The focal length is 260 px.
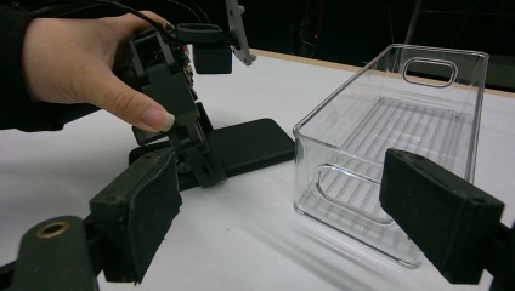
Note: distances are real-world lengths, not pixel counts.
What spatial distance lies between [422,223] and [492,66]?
1722 mm

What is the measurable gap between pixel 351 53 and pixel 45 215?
1.990 meters

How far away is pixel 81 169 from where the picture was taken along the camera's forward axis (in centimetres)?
26.6

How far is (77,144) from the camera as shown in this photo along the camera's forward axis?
0.999 ft

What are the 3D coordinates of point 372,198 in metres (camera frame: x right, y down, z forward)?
(0.094, 0.043, 0.215)

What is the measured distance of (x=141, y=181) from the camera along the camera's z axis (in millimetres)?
67

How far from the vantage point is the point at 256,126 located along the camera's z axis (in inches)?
11.88

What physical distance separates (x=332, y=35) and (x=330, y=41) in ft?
0.138

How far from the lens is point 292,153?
0.263m

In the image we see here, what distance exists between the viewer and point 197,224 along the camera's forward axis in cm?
20.3

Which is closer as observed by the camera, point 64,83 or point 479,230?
point 479,230

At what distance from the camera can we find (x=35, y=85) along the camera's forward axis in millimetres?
169

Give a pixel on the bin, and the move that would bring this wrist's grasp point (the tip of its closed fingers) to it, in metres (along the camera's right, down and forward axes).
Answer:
(387, 129), offset (0.140, -0.025, 0.190)

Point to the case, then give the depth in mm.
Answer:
(243, 146), 271 mm

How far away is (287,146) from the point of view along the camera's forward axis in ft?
0.879

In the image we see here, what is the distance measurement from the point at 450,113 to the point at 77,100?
39.0 centimetres

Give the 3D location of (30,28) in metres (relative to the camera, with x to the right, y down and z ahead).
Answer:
(-0.138, -0.072, 0.161)

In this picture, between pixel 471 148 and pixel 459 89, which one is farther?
pixel 459 89

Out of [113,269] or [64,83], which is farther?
[64,83]
